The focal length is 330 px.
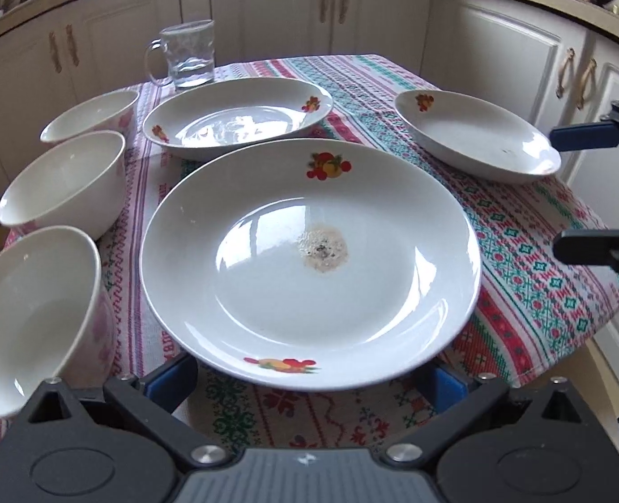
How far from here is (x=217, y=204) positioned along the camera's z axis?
0.210m

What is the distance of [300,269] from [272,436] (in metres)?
0.093

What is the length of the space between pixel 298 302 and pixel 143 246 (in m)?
0.088

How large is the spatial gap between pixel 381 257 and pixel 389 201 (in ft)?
0.156

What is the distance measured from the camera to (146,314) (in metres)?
0.171

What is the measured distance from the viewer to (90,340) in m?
0.110

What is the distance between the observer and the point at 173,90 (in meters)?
0.431

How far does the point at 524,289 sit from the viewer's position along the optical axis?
0.185 metres

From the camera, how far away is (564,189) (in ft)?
0.910

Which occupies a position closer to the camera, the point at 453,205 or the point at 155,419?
the point at 155,419

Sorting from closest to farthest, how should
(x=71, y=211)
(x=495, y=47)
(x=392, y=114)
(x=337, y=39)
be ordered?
(x=71, y=211), (x=392, y=114), (x=495, y=47), (x=337, y=39)

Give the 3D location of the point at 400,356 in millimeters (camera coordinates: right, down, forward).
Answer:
(39, 44, 133)

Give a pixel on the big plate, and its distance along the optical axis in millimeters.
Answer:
(310, 263), 193 millimeters

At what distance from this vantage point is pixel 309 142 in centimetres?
24.0

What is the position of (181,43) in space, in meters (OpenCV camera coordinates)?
(-0.170, -0.283, 0.362)

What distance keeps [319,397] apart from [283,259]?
0.274 feet

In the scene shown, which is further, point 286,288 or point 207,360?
point 286,288

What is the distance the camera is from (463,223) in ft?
0.587
